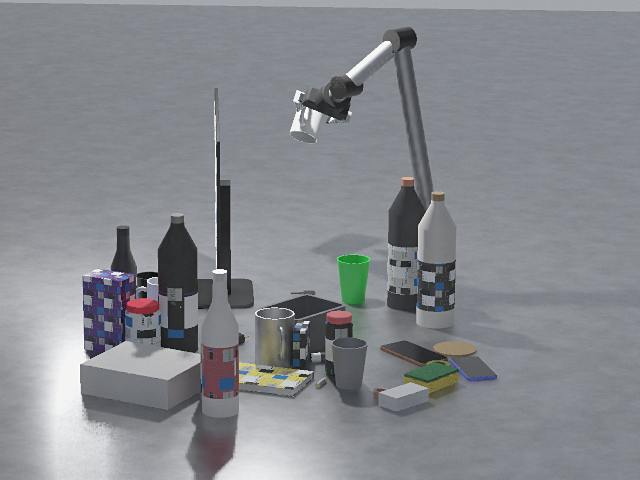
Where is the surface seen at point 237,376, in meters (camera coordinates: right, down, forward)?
(-0.169, 0.280, 4.791)

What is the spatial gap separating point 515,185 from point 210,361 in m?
2.125

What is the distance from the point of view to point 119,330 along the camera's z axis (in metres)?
5.158

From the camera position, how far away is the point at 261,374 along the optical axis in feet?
16.423

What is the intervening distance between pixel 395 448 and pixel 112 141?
278.7 cm

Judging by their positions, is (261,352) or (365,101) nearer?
(261,352)

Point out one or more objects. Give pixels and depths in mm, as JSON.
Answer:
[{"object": "box", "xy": [301, 344], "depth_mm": 5087}, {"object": "coaster", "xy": [455, 348], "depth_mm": 5226}]

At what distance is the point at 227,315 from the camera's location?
186.93 inches

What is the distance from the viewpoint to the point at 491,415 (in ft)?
15.786

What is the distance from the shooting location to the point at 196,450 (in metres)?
4.603

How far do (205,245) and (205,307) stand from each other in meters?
0.559

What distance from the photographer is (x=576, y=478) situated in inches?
176.02

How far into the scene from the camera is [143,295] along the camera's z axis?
5.421m

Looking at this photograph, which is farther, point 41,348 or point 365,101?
point 365,101

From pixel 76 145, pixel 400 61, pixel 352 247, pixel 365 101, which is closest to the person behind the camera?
pixel 400 61

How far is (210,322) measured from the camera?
186.86 inches

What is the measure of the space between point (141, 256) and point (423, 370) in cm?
119.7

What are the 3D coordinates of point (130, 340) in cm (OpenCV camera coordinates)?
(-41.7, 22.1, 513.8)
